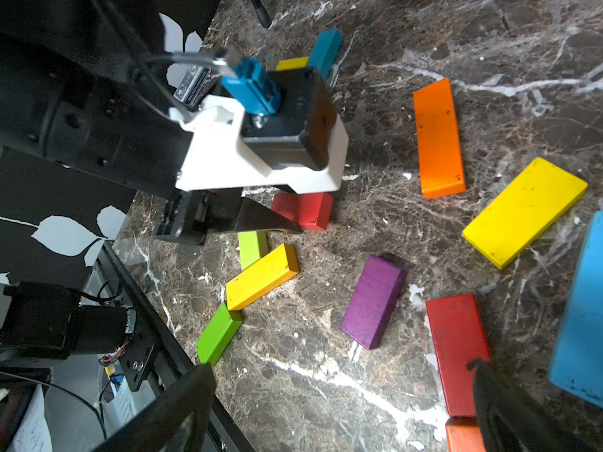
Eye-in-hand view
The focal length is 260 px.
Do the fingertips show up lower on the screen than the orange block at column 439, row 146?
Yes.

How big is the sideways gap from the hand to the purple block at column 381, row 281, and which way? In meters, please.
0.030 m to the right, more or less.

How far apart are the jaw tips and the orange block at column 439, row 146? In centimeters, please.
Close to 16.4 cm.

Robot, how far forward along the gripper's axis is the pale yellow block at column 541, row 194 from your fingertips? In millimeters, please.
80 mm forward.

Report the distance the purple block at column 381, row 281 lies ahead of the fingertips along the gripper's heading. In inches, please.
Close to 3.5 in.

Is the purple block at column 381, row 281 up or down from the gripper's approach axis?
To aim directly at the purple block at column 381, row 281, the end effector must shift, in its own frame, down.

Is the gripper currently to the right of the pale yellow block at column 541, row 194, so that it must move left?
No.

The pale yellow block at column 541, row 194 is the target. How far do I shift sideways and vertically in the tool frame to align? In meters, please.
Shift 0.116 m to the right and 0.039 m up.

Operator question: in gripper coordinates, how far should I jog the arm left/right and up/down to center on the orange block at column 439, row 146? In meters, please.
The in-plane displacement from the gripper axis to the orange block at column 439, row 146 amounts to 0.074 m to the right and 0.054 m up.

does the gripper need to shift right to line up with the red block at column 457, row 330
Yes.

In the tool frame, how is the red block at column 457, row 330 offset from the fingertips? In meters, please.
The TCP reaches the red block at column 457, row 330 after a tool-frame translation of 0.070 m to the right, 0.031 m down and 0.050 m forward.

